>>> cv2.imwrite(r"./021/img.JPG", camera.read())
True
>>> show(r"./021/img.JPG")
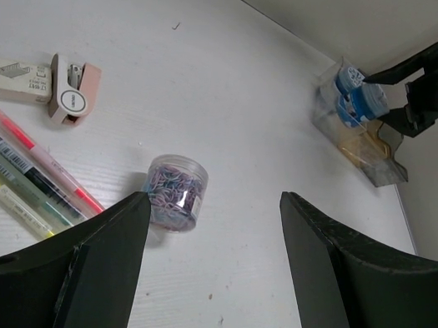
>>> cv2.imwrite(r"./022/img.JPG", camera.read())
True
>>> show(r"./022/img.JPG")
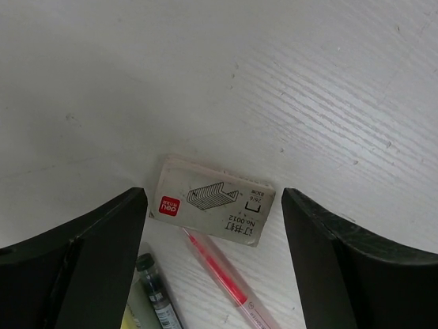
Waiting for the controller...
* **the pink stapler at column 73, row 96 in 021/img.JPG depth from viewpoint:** 282 millimeters
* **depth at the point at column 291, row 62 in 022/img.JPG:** 149 millimeters
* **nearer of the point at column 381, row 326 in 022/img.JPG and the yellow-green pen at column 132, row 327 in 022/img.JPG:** The point at column 381, row 326 in 022/img.JPG
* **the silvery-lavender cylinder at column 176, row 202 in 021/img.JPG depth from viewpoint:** 285 millimeters
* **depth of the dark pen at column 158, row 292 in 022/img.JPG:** 158 millimeters
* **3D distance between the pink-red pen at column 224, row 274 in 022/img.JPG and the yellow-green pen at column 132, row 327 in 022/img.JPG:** 56 millimeters
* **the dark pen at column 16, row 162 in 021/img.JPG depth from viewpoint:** 254 millimeters
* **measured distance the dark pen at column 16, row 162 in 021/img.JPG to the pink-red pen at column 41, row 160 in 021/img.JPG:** 18 millimeters
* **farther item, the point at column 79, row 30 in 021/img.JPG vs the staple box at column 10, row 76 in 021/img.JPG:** The point at column 79, row 30 in 021/img.JPG
